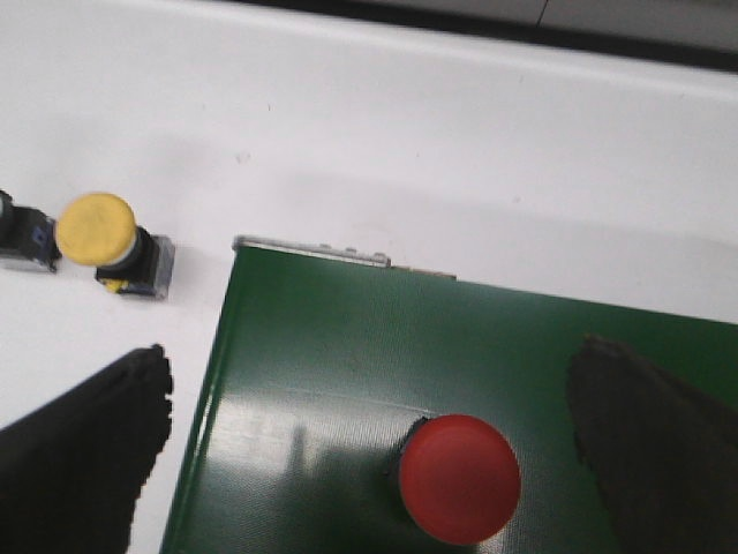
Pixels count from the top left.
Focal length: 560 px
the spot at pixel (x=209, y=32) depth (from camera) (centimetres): 40.6
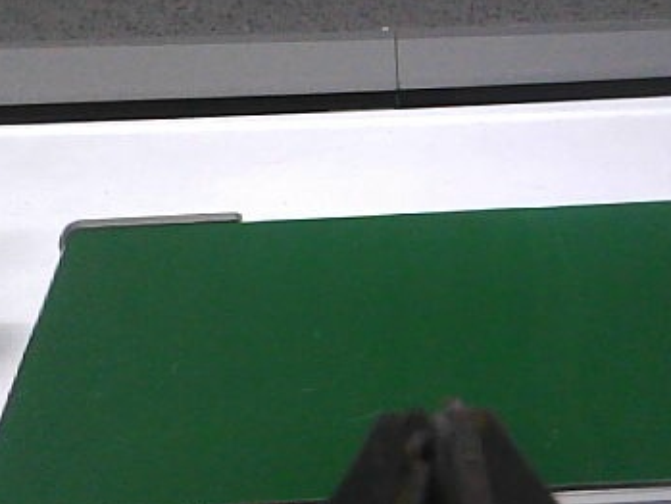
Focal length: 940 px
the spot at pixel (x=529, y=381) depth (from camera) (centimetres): 33.9
